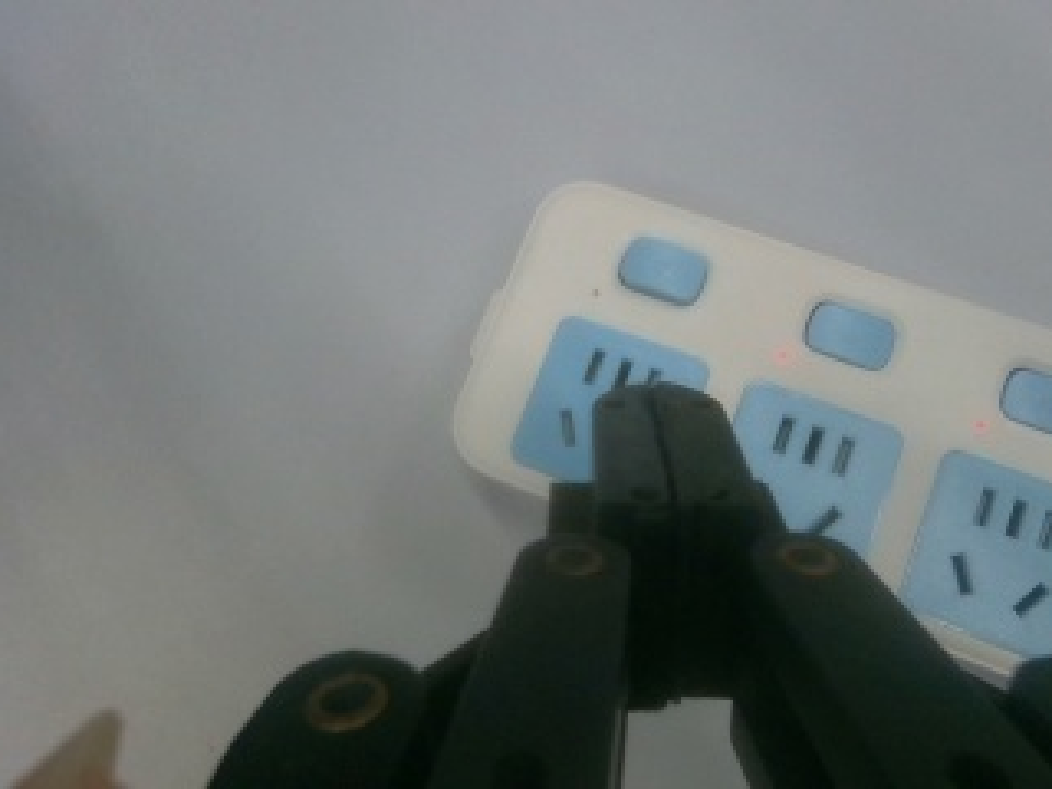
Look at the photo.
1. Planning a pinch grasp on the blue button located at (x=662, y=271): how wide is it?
13 millimeters.
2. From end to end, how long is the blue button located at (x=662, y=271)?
18 millimeters.
